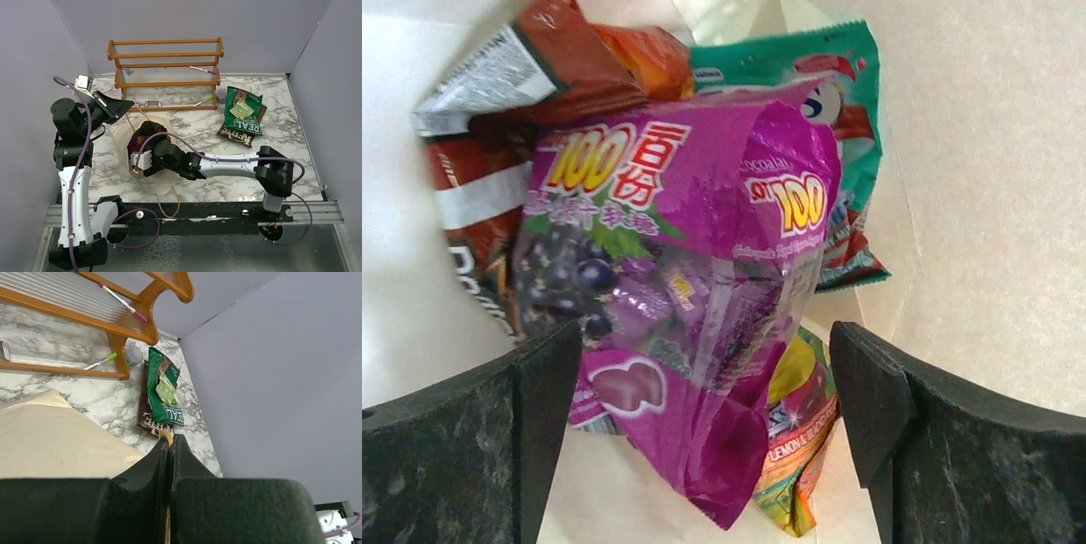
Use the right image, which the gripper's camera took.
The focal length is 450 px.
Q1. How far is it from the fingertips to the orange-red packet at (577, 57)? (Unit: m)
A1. Around 0.104 metres, I'd say.

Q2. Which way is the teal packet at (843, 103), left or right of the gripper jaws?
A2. That's right.

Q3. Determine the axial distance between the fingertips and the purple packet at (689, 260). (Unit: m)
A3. 0.016 metres in the pointing direction.

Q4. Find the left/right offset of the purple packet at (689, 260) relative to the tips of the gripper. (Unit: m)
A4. Estimate: 0.005 metres left.

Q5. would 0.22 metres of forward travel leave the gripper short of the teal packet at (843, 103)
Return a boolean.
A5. False

